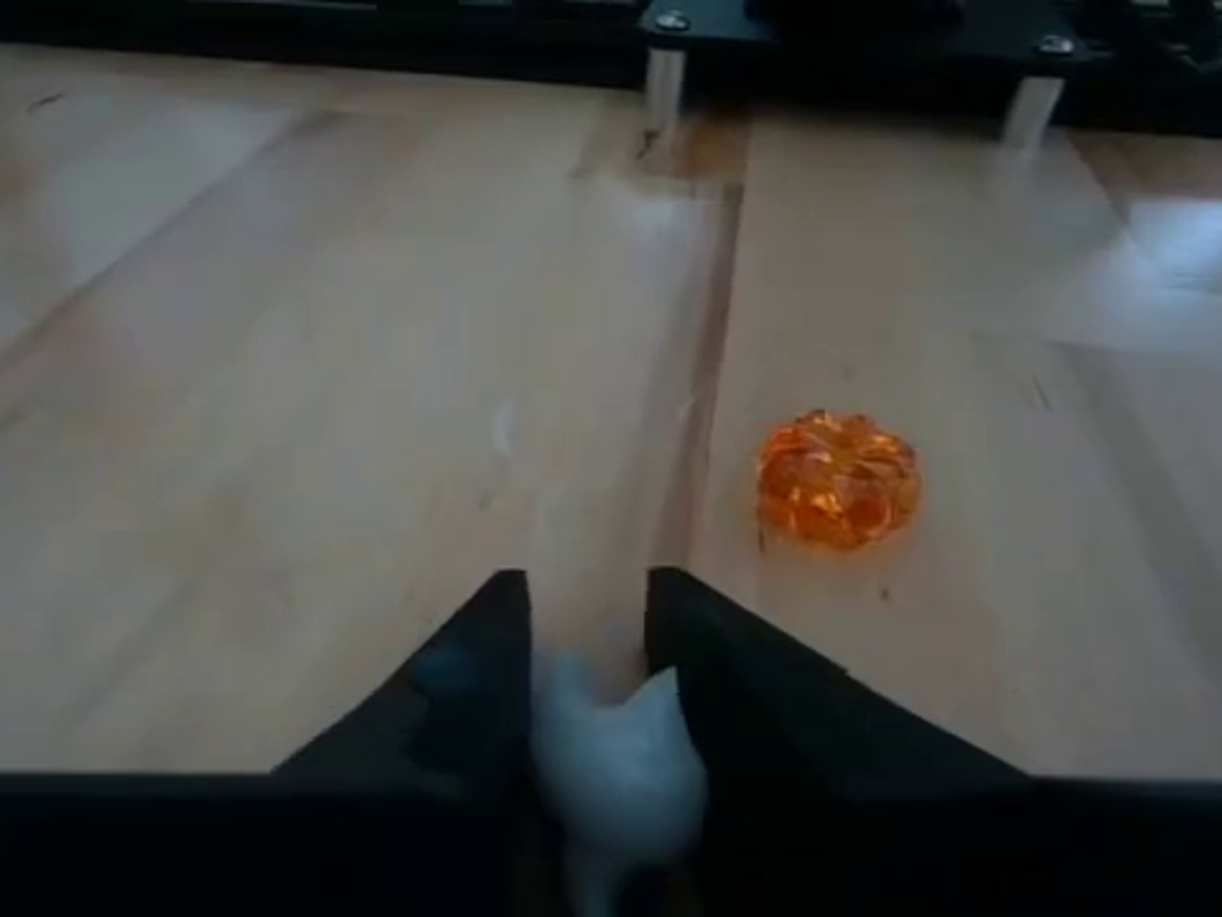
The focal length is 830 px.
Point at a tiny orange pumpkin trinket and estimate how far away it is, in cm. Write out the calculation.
Pixel: (841, 485)
Endpoints: (757, 480), (920, 480)
Apparent size = 920 − 757 = 163 px
True size ≈ 2.5 cm
Distance from the camera = focal length × true size ÷ apparent size = 830 × 2.5 ÷ 163 = 12.7 cm
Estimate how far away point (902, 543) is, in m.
0.13
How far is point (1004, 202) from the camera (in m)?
0.21
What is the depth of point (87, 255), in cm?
20.3
